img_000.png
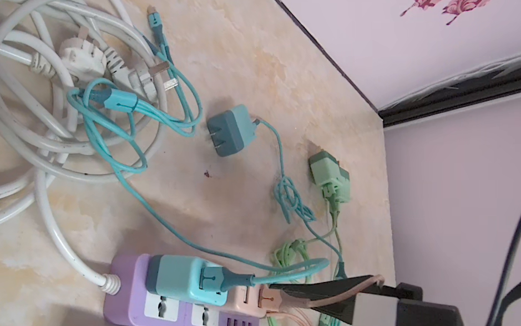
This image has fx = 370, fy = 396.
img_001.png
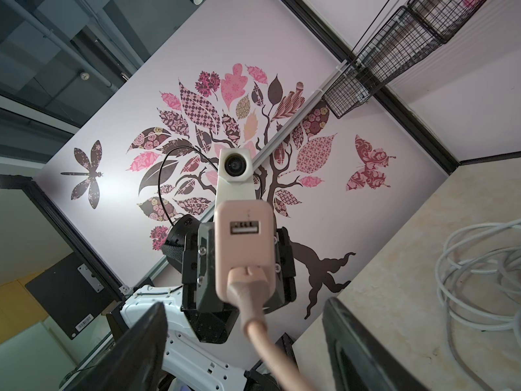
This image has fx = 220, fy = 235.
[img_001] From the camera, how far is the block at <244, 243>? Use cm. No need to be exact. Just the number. 9
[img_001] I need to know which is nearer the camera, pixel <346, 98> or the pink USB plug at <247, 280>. pink USB plug at <247, 280>
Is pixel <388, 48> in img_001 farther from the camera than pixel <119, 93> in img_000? Yes
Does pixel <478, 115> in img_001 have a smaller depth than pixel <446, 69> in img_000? Yes
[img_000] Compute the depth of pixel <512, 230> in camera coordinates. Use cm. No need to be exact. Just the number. 81
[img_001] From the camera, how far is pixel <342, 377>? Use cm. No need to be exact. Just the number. 9
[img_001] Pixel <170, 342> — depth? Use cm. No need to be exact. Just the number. 43
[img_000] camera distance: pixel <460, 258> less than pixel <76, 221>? No
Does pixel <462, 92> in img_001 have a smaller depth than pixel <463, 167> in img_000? Yes
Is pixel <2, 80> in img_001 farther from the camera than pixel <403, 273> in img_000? Yes
